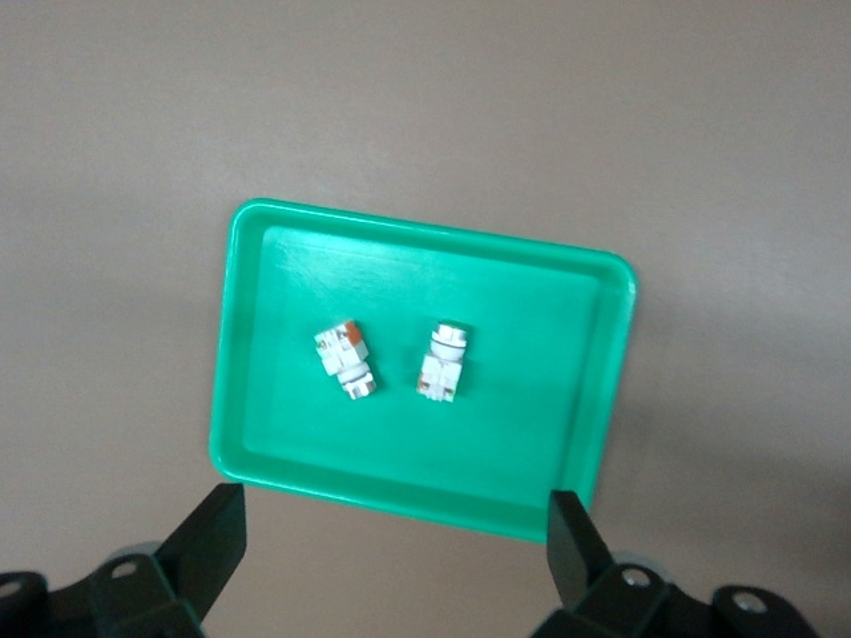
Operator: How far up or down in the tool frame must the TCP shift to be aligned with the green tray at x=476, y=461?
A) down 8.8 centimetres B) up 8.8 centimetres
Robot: A) down 8.8 centimetres
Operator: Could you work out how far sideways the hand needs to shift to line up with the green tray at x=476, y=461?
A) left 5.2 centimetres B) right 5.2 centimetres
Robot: B) right 5.2 centimetres
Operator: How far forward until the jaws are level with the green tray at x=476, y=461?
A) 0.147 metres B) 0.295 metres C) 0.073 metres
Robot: B) 0.295 metres
